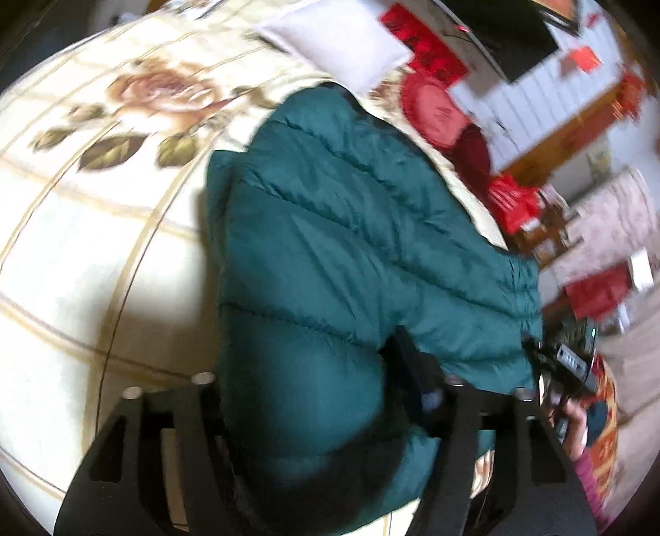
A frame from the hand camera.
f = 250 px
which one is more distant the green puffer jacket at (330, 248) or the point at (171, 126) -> point at (171, 126)
